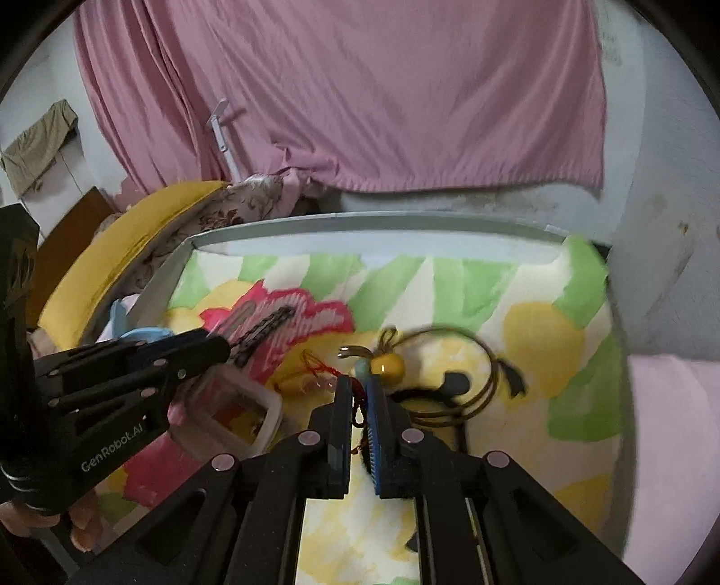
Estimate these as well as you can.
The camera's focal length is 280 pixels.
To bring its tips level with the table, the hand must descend 1.6 cm.
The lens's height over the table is 13.8 cm.
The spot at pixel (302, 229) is 2.2 cm above the table.
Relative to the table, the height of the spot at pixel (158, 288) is 2.1 cm.
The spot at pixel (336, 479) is 6.4 cm above the table.
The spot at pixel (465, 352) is 0.0 cm above the table.
